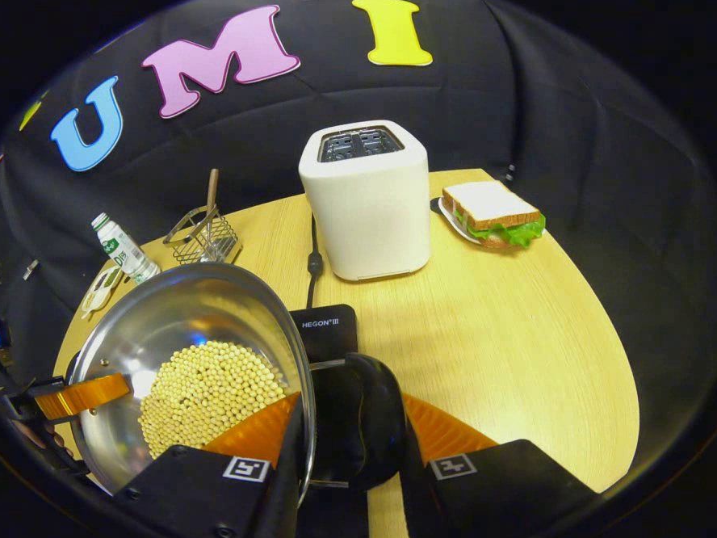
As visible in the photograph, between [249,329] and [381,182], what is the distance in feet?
0.60

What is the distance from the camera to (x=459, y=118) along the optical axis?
572 millimetres

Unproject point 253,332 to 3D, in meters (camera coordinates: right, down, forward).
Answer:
(-0.087, 0.059, 0.198)

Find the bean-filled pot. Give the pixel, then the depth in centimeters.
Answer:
[151, 341], 19.9 centimeters

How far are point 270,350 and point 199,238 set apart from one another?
1.089 feet

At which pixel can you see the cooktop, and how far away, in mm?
(328, 328), 221 mm

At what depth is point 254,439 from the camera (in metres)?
0.07

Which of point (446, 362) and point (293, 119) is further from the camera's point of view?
point (293, 119)

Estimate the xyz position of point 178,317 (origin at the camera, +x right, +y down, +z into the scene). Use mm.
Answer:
(-179, 53, 209)

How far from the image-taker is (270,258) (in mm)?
403

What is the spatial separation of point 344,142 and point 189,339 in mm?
327

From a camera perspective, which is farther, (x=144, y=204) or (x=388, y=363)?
(x=144, y=204)

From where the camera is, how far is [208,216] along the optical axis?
1.159ft

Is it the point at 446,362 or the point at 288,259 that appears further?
the point at 288,259

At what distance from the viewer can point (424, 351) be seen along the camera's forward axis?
9.34 inches

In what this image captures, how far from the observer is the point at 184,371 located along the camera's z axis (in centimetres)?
19.2

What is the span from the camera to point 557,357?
0.632 feet

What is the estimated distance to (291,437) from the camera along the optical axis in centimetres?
7.9

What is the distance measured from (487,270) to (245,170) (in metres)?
0.62
